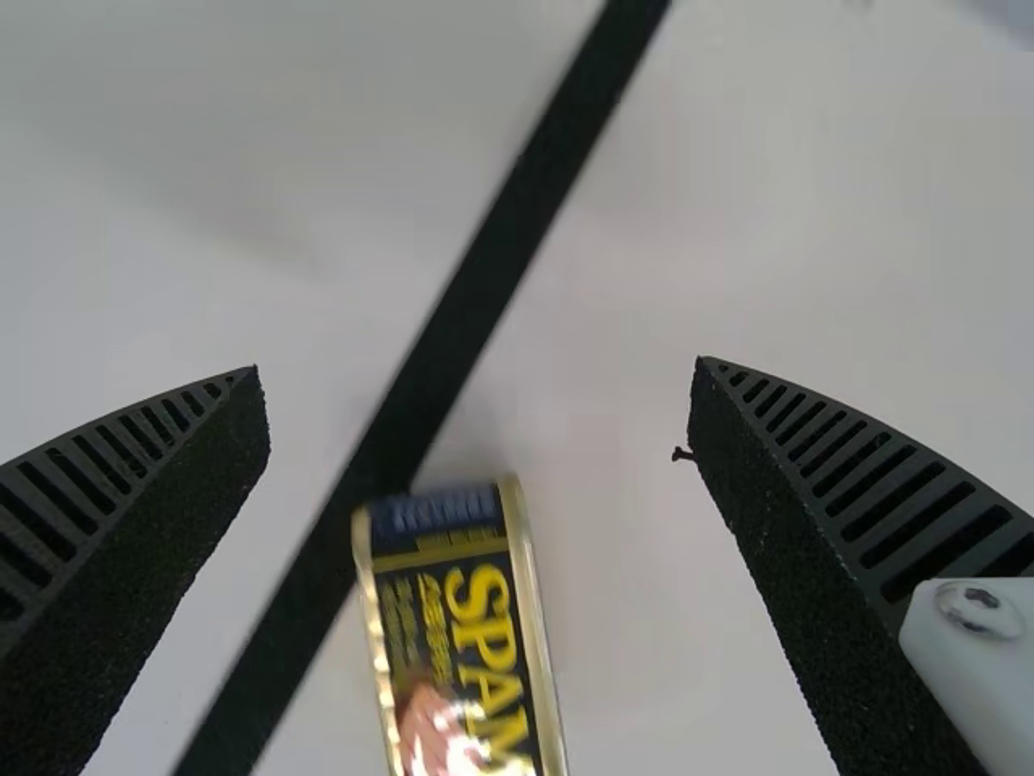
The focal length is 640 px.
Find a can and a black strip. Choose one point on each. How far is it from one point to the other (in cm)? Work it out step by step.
Can: at (443, 556), depth ≈ 17.9 cm
Black strip: at (238, 726), depth ≈ 21.4 cm
Difference across the image ≈ 10.1 cm
Depth difference = 21.4 - 17.9 = 3.5 cm
Distance = √(difference across the image² + depth difference²) = √(10.1² + 3.5²) = 10.7 cm
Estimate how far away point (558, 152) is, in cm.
24.2
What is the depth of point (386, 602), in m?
0.176
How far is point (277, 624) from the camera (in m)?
0.217
